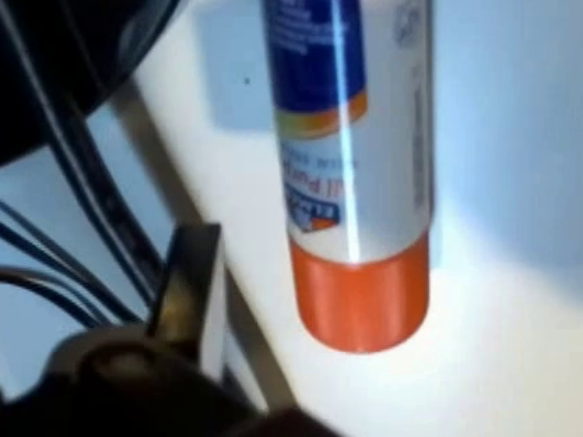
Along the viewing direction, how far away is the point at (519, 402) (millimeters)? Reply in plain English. By my estimate, the point at (519, 402) is 244 mm from the camera.
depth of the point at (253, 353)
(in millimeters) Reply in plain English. Along the camera's viewing axis, the point at (253, 353) is 243 mm out.
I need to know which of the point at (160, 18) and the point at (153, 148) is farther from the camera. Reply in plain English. Between the point at (153, 148) and the point at (160, 18), the one that lies farther from the camera is the point at (153, 148).
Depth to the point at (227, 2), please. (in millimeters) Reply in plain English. Along the camera's viewing axis, the point at (227, 2) is 180 mm out.
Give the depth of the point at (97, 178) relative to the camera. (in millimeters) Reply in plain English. The distance from the camera to the point at (97, 178) is 181 mm.
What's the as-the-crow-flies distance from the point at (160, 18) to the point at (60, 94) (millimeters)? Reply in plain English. Going straight from the point at (160, 18) to the point at (60, 94) covers 21 mm.
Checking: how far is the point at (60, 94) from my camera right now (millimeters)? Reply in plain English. The point at (60, 94) is at a depth of 169 mm.
